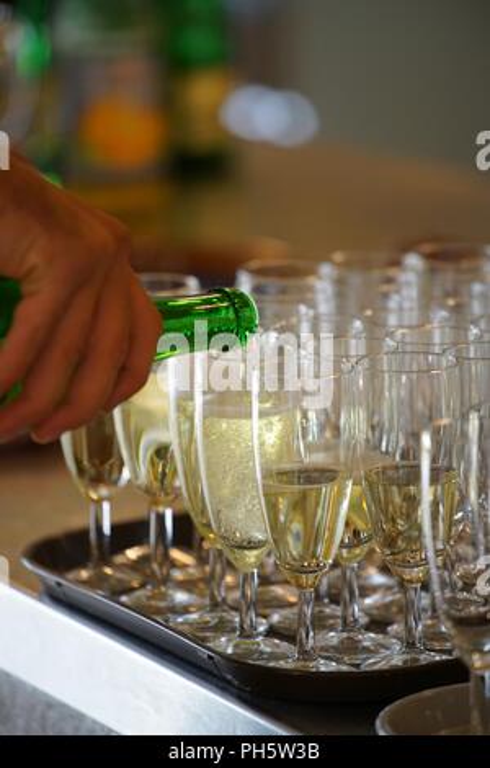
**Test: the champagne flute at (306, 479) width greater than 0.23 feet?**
No.

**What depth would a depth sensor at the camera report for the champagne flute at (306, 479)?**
Approx. 5.5 feet.

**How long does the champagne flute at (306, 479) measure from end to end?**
Approx. 0.6 feet.

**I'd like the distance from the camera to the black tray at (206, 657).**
Approx. 5.5 feet.

